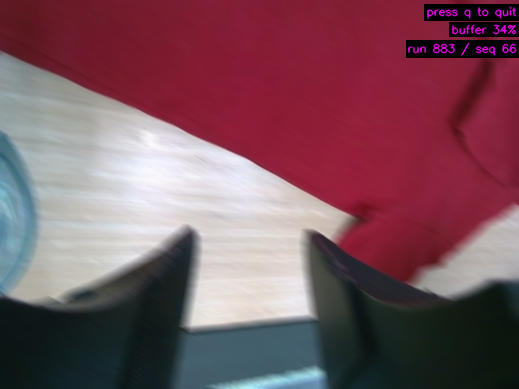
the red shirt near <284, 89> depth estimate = 28 centimetres
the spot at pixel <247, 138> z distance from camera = 29 centimetres
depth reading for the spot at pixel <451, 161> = 40 centimetres
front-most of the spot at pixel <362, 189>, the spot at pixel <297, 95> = the spot at pixel <297, 95>
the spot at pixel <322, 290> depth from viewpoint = 11 centimetres
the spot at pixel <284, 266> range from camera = 38 centimetres
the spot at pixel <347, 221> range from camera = 39 centimetres
